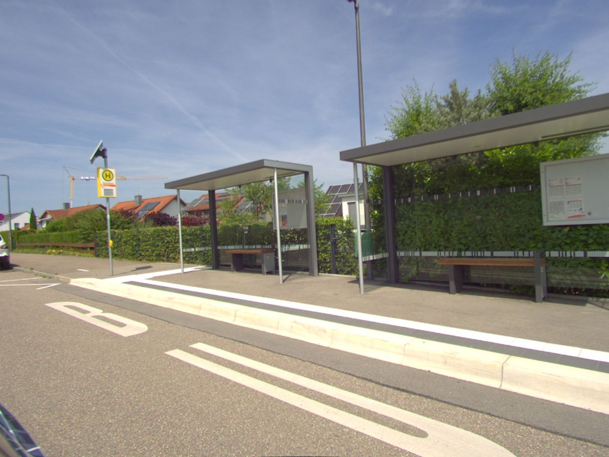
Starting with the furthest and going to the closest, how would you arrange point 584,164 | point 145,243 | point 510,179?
point 145,243 > point 510,179 > point 584,164

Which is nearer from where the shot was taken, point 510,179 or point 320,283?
point 510,179

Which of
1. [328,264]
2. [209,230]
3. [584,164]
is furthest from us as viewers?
[209,230]

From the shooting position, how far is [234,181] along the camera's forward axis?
982 centimetres

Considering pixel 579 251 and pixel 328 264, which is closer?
pixel 579 251

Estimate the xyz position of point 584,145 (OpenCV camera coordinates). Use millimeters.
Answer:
(4195, -1208, 5697)

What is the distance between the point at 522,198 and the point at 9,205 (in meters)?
37.0

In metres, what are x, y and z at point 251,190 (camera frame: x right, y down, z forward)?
(-1.80, -1.22, 12.67)

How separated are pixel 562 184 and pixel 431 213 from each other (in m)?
2.15

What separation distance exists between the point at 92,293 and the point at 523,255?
950 centimetres

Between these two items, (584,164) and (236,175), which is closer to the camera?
(584,164)

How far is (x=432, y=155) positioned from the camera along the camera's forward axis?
747 cm

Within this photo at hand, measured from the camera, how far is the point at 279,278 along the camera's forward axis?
9.19 metres

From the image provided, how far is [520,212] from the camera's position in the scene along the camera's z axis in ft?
20.6

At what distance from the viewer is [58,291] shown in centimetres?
997

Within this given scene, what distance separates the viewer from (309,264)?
29.7 ft

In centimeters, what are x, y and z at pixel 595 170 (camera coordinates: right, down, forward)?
(424, -83, 554)

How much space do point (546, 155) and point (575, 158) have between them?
17.8 inches

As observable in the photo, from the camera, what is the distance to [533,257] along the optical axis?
20.2 feet

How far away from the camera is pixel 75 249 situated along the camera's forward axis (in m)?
22.0

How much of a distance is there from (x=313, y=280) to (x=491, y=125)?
16.3ft

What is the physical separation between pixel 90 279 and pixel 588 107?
1194 cm

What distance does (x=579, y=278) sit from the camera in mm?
5821
